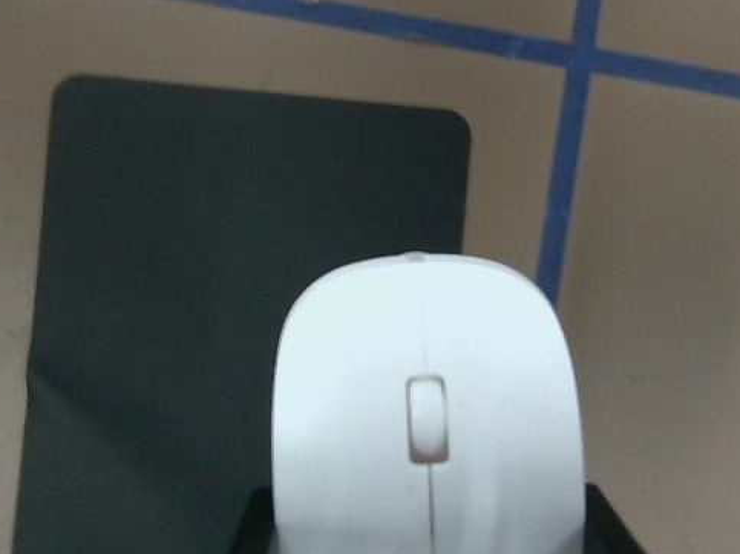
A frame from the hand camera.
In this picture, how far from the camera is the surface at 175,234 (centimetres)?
27.1

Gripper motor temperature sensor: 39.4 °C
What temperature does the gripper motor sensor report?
The gripper motor sensor reports 39.4 °C.

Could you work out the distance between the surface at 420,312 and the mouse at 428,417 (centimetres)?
2.0

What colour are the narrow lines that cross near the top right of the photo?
Blue

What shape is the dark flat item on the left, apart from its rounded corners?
Rectangular

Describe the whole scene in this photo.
A white computer mouse with a scroll wheel is seen from above, in front of a dark flat pad with rounded corners. The pad lies on a tan surface marked with crossing blue lines. Dark parts, probably the gripper's fingers, show on either side of the mouse at the bottom edge.

